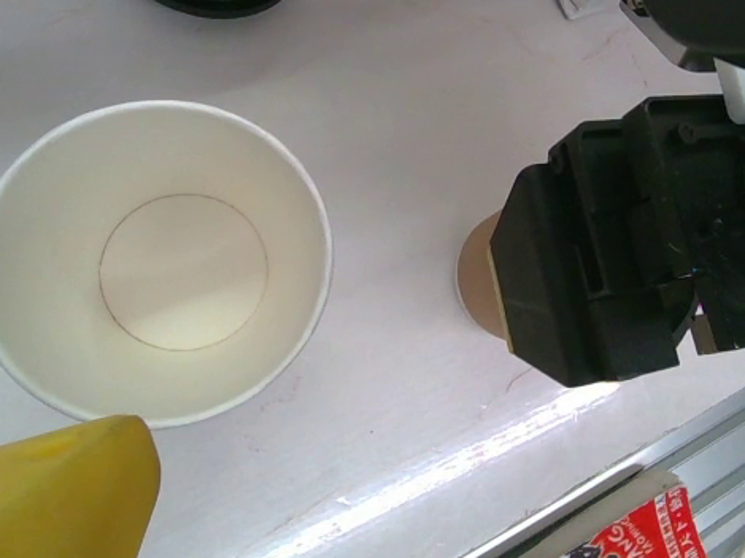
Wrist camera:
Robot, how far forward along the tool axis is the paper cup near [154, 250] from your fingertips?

15 cm or so.

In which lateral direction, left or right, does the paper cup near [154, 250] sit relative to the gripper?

left

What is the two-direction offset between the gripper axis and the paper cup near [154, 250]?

You'd move 12 cm to the left and 5 cm down.

